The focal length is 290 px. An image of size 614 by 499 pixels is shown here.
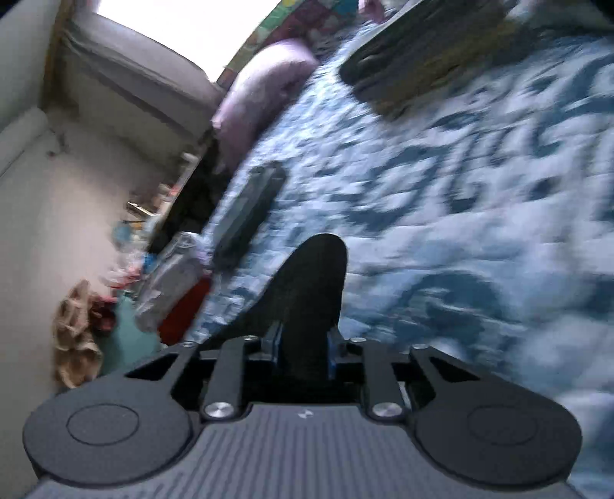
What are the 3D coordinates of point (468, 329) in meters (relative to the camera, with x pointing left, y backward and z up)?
(-0.105, -0.158, -0.044)

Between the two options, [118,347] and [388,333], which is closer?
[388,333]

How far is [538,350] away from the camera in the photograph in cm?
11.2

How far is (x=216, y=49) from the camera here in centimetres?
138.8

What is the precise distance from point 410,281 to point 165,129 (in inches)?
92.03

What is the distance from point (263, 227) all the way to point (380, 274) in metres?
0.328

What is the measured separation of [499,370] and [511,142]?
0.191m

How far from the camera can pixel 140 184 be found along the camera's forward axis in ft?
5.981

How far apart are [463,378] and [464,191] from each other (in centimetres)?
19.4

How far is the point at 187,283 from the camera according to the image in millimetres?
613

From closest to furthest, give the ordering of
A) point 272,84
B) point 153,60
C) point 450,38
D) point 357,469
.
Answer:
point 357,469, point 450,38, point 272,84, point 153,60

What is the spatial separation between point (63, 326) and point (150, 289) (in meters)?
0.909

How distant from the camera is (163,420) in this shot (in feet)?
0.159

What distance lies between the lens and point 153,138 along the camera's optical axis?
6.567 ft

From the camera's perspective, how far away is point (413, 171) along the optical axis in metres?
0.278

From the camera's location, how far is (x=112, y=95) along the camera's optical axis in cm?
162.3

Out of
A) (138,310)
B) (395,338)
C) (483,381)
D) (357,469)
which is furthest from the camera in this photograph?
(138,310)

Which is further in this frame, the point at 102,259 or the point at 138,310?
the point at 102,259

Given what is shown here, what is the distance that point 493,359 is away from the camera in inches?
5.24

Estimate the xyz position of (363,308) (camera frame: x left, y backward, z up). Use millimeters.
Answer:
(-51, -243, -41)

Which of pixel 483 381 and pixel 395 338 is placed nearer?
pixel 483 381

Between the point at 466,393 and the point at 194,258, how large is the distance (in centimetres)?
62.5

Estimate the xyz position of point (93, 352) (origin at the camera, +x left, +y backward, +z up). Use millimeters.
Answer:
(990, -1015, -434)
